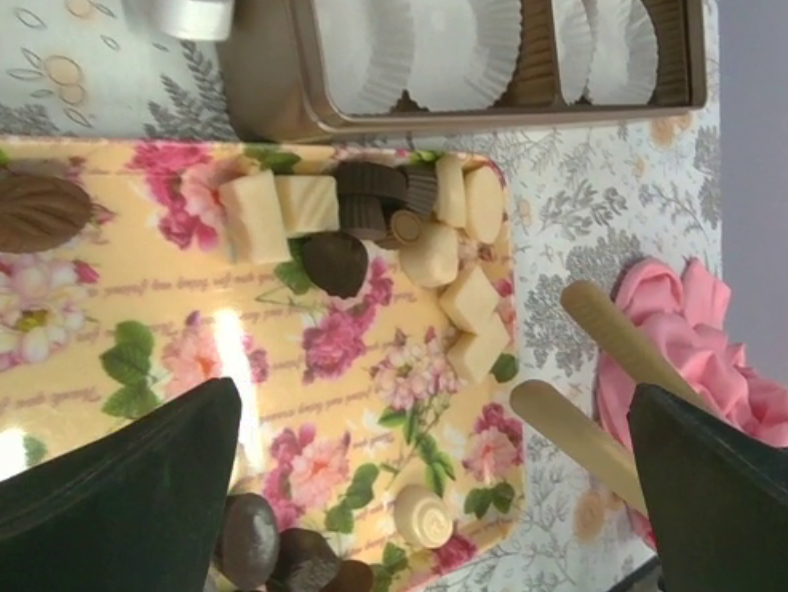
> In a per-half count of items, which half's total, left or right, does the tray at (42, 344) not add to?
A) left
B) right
B) right
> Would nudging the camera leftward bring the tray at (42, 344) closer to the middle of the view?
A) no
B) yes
B) yes
